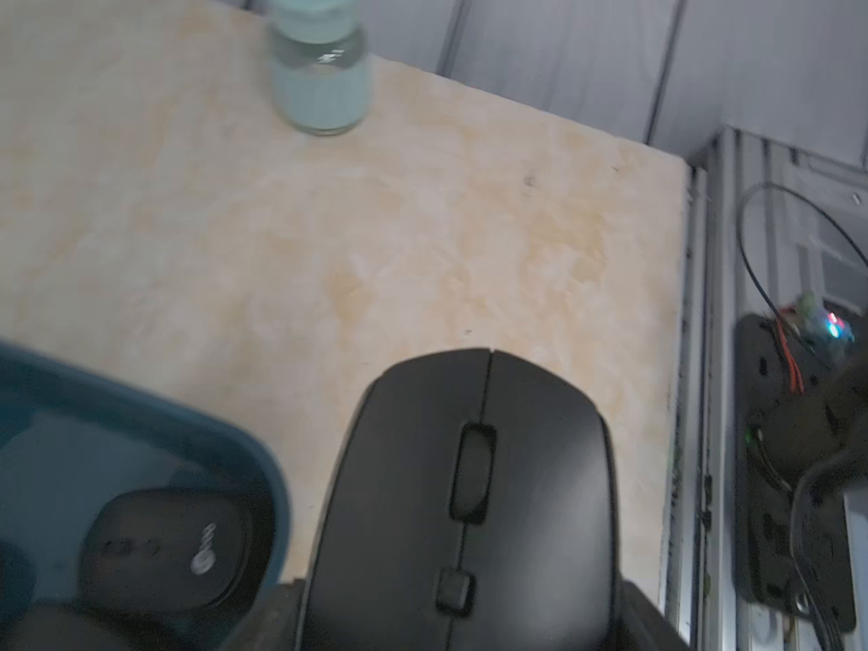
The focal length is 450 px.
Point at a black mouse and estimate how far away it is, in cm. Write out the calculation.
Position in the image: (464, 587)
Edges: (320, 532), (617, 531)
Span in pixels = √((617 - 320)² + (532 - 531)²) = 297 px
Physical span ≈ 5.2 cm
Distance = focal length × physical span / span in pixels = 450 × 5.2 / 297 = 7.9 cm
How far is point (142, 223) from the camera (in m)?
0.323
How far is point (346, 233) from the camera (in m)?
0.344
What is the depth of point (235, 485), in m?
0.248
